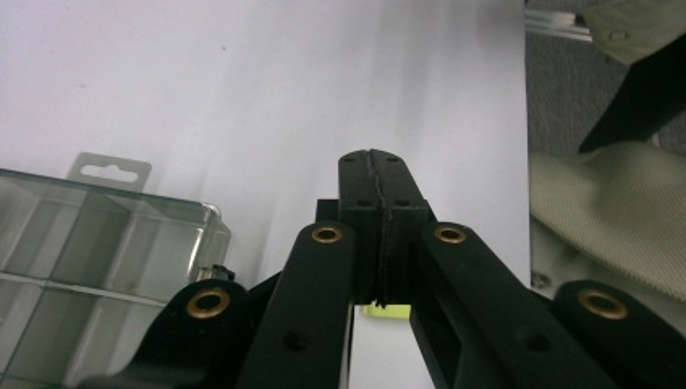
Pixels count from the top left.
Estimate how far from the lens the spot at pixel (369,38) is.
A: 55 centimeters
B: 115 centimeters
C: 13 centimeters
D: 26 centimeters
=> D
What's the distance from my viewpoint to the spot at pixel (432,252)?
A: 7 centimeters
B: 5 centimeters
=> A
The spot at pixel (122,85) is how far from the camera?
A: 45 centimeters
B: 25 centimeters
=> B
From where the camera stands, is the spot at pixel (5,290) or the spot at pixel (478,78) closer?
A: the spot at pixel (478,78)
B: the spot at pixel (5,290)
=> B
